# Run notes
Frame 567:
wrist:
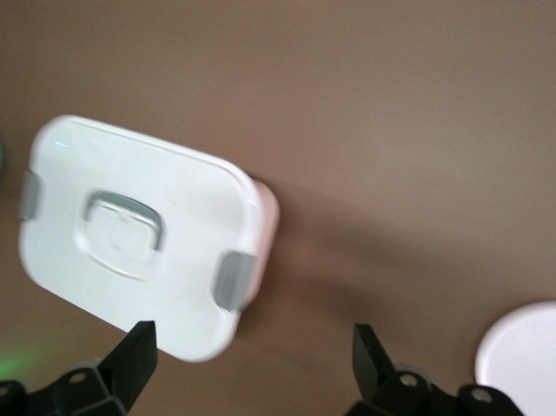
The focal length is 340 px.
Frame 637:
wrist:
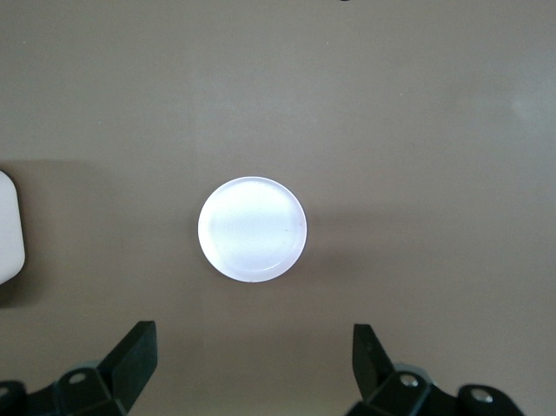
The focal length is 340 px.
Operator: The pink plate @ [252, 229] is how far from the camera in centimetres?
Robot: Roughly 59.0 cm.
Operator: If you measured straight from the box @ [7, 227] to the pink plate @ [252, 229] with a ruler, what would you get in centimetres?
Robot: About 38.8 cm, straight-line.
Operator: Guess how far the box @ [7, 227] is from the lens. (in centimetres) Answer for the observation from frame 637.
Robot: Around 52.8 cm.
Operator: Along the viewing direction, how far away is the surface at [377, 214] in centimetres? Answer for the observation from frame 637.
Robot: I'd say 59.5 cm.
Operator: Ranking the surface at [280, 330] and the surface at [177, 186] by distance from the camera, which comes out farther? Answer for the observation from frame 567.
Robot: Farther: the surface at [280, 330]
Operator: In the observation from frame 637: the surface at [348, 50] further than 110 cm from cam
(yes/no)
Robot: no
